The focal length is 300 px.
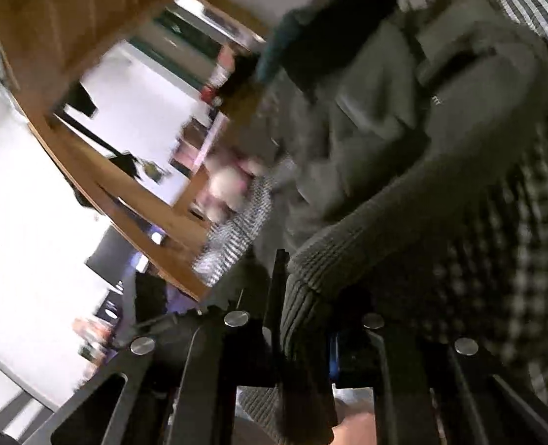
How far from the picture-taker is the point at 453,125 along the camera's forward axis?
223mm

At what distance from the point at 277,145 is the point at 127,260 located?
1.457 m

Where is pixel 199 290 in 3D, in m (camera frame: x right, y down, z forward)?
(-0.220, 0.200, 0.865)

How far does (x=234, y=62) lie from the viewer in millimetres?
1577

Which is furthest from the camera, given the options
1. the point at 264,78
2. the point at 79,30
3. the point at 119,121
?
the point at 119,121

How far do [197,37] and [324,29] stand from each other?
5.817 ft

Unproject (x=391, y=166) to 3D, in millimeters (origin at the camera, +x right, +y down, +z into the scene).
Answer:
(114, -53, 279)

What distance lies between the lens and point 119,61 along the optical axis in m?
2.267

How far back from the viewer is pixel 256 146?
1.070m

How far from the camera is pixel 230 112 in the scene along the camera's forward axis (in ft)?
4.482

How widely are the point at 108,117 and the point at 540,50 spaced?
2717 millimetres

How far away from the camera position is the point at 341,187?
0.973 ft

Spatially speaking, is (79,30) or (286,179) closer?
(286,179)

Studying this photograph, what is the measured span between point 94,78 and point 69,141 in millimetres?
1753

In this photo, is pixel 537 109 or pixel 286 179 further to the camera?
pixel 286 179

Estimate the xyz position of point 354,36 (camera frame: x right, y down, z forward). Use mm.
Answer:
(171, -407, 563)

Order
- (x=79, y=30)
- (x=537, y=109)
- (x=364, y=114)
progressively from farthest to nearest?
(x=79, y=30) > (x=364, y=114) > (x=537, y=109)

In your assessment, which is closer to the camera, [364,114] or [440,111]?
[440,111]

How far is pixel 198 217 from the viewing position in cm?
118.7

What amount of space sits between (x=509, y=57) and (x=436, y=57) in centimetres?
11.1

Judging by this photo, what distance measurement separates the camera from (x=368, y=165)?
11.13 inches

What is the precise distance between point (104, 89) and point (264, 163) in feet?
6.809

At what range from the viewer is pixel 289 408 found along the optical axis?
0.271 feet
